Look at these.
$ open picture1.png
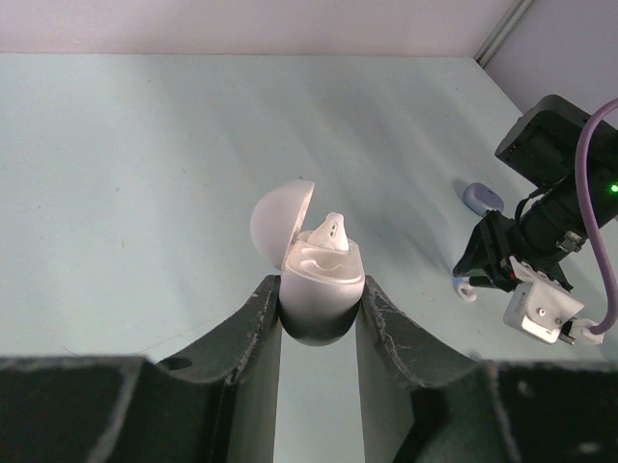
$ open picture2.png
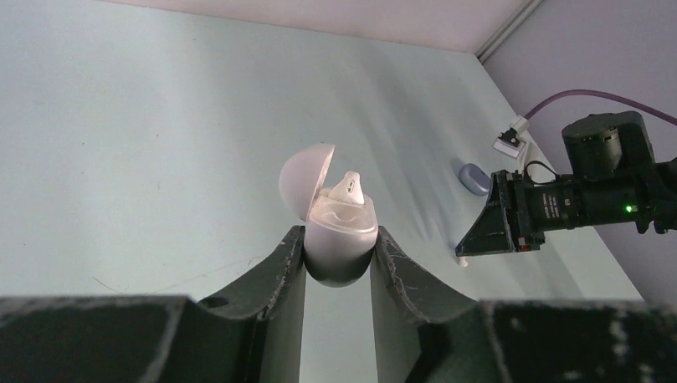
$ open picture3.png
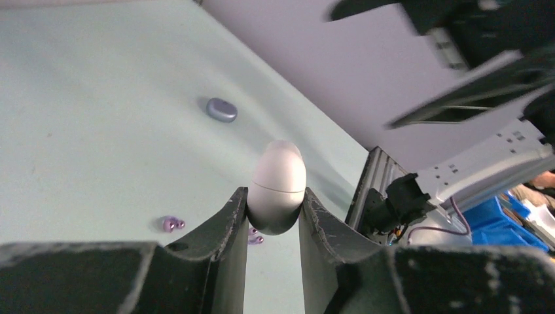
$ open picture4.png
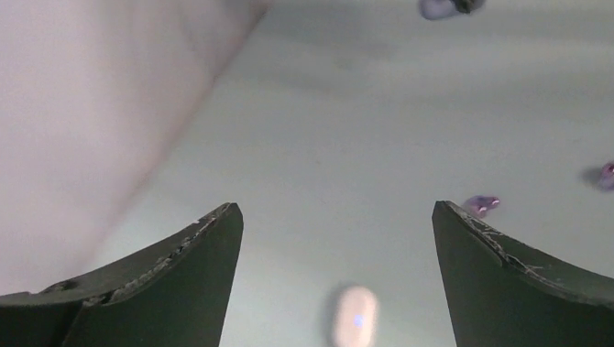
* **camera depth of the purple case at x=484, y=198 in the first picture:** 24 inches
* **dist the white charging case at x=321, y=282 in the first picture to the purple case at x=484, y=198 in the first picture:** 22 inches
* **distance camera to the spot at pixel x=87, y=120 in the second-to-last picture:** 17 inches
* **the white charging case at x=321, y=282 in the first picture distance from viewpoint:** 4 inches
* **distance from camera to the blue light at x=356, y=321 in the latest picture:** 15 inches
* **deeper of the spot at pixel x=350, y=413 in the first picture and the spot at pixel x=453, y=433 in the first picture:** the spot at pixel x=350, y=413 in the first picture
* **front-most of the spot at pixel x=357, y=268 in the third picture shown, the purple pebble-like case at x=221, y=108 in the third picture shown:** the spot at pixel x=357, y=268 in the third picture shown
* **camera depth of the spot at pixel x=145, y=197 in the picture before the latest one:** 16 inches
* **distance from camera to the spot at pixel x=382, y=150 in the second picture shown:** 23 inches
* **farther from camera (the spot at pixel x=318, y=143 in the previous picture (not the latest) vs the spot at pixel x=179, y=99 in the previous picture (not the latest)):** the spot at pixel x=318, y=143 in the previous picture (not the latest)
